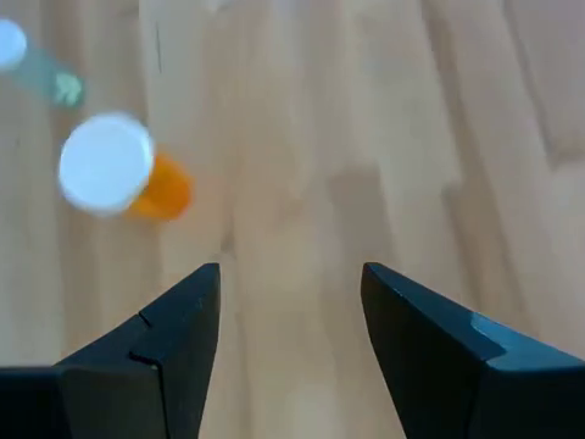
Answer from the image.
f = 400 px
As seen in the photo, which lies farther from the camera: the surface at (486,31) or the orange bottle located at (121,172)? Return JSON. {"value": "surface at (486,31)"}
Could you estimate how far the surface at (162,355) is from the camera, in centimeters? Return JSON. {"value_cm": 5.9}
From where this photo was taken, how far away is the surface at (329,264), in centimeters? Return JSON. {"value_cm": 22.1}
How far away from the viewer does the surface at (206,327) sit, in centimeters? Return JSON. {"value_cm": 8.4}
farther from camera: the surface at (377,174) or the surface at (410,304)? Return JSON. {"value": "surface at (377,174)"}
